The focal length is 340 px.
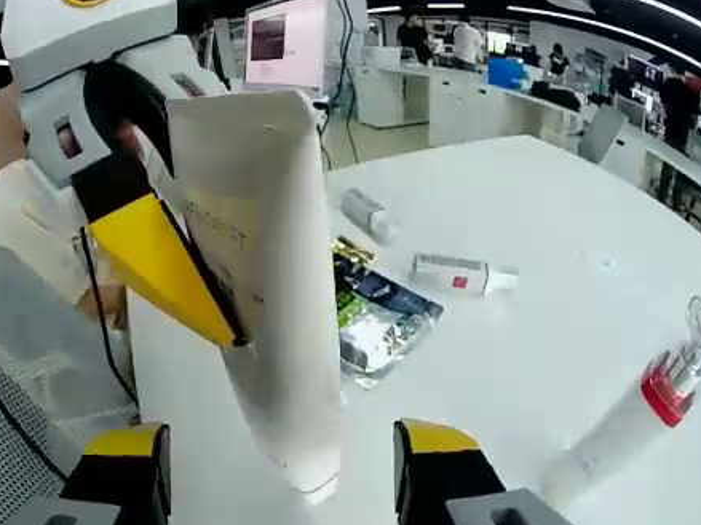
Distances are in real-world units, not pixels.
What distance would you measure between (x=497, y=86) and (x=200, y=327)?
2.936 m

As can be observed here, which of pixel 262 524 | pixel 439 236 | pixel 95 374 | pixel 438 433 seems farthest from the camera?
pixel 439 236

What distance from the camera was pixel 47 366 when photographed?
18.3cm

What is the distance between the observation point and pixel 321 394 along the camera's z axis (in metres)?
0.087

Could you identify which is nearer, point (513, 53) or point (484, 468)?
point (484, 468)

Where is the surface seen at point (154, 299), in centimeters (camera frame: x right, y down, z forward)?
(-5.2, 1.0, 7.9)

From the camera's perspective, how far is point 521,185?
0.617m

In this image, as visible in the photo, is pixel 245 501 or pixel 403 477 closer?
pixel 403 477

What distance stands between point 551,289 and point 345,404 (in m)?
0.288

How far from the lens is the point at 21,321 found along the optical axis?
6.74 inches

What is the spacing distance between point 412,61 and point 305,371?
4676 millimetres

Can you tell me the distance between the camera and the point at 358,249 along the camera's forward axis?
0.421 m

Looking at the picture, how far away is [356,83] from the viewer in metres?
3.557

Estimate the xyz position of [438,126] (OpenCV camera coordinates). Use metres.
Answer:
(0.865, -1.256, 2.925)

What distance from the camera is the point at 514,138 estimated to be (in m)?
0.943

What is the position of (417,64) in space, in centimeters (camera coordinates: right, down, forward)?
(93.9, -241.8, 361.9)

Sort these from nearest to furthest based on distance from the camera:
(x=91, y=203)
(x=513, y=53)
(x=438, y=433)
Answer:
(x=91, y=203) → (x=438, y=433) → (x=513, y=53)

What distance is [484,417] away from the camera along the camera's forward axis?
0.784 feet

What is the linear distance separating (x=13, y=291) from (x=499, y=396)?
419 mm

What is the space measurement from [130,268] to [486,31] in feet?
21.237

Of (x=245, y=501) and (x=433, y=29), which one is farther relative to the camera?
(x=433, y=29)

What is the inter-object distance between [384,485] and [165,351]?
23.5 centimetres

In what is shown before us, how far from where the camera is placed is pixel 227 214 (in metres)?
0.068
